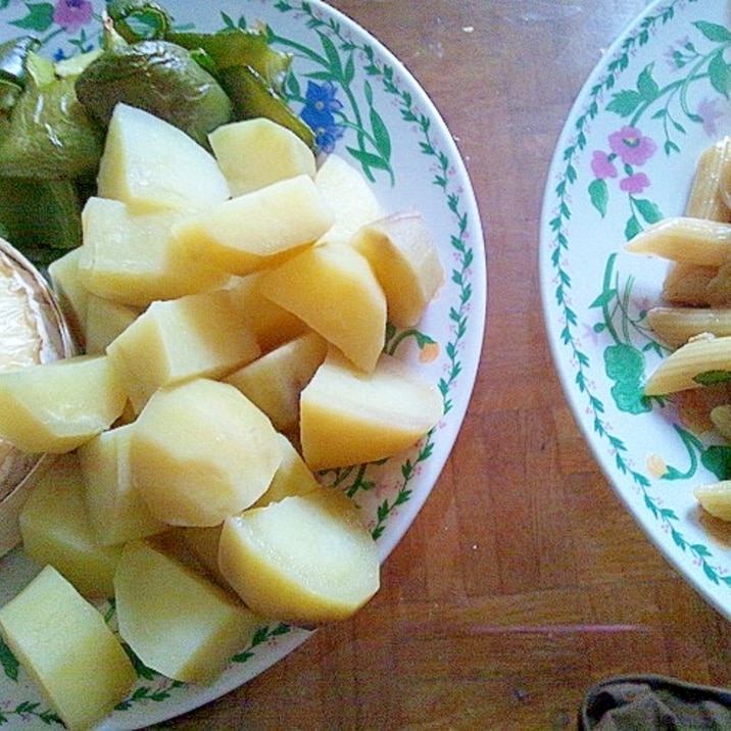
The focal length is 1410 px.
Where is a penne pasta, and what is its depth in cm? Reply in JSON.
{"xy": [688, 285], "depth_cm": 46.7}
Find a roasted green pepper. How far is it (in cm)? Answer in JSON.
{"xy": [155, 87], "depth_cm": 45.4}
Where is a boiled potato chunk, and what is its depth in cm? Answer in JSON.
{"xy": [256, 226], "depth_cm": 41.4}
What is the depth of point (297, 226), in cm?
41.5
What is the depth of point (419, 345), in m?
0.459
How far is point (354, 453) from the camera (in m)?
0.426
